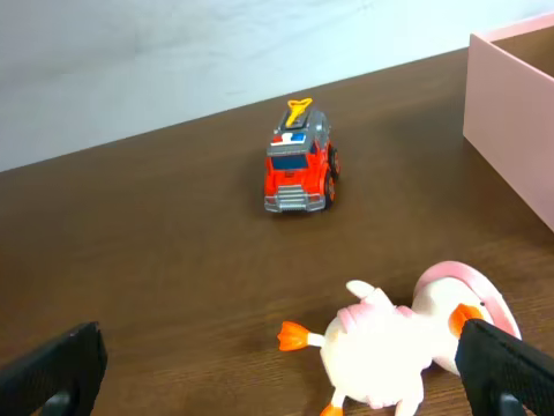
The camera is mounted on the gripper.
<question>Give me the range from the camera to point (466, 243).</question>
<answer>That's 281 mm.</answer>
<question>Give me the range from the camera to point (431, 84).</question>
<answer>That's 492 mm.</answer>
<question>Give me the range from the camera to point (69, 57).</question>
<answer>That's 540 mm.</answer>
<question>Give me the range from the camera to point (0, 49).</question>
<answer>That's 530 mm.</answer>
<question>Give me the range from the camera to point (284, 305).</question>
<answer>That's 279 mm.</answer>
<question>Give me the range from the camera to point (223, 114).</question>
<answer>That's 587 mm.</answer>
